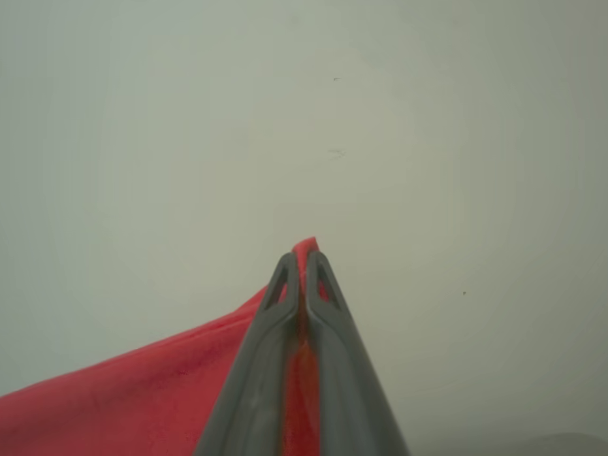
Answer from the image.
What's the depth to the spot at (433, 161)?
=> 515 mm, roughly.
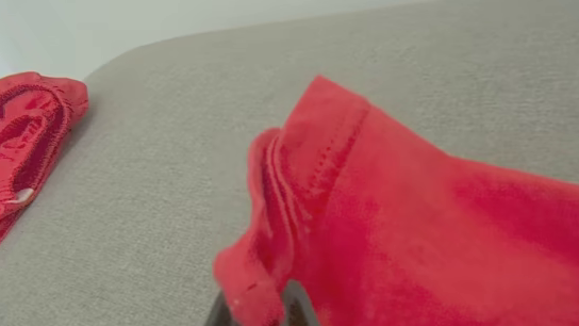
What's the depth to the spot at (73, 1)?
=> 853 mm, roughly.
